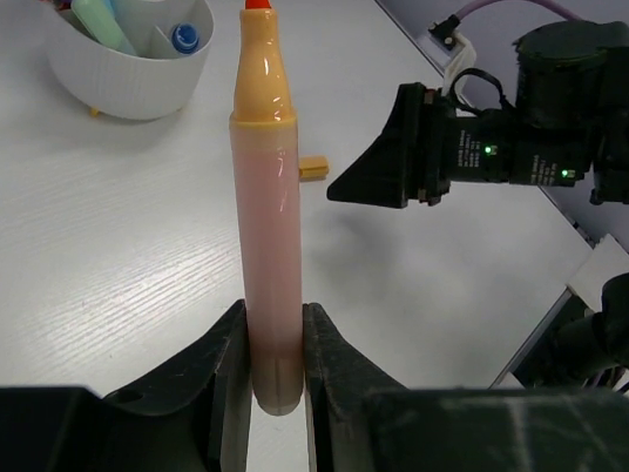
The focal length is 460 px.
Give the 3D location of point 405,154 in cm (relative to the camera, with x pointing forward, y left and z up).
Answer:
(38.5, -7.5, 6.7)

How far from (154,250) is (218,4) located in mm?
393

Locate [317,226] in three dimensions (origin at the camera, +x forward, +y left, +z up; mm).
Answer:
(503, -3, 10)

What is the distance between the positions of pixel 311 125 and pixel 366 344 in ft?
0.93

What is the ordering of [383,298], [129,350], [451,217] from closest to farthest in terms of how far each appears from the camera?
[129,350] < [383,298] < [451,217]

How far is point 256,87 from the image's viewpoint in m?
0.09

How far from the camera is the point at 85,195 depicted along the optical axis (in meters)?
0.40

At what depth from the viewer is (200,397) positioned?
0.234ft

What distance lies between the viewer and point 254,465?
0.307 feet

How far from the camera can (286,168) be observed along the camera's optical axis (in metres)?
0.10

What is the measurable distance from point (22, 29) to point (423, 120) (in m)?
0.41

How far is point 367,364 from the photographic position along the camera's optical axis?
88mm

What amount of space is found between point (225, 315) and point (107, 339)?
269mm

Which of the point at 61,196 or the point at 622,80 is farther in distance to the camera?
the point at 61,196

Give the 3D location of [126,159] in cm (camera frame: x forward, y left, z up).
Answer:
(43.8, 18.2, 7.4)

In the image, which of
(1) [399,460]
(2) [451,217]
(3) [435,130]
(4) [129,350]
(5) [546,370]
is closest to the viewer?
(1) [399,460]

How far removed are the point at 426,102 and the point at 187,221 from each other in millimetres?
237

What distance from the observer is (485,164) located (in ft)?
1.25

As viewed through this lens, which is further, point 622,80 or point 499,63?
point 499,63

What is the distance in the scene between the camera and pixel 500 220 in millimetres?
660

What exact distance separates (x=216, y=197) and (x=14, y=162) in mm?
179

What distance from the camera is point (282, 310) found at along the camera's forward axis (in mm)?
111

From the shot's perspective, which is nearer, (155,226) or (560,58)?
(560,58)
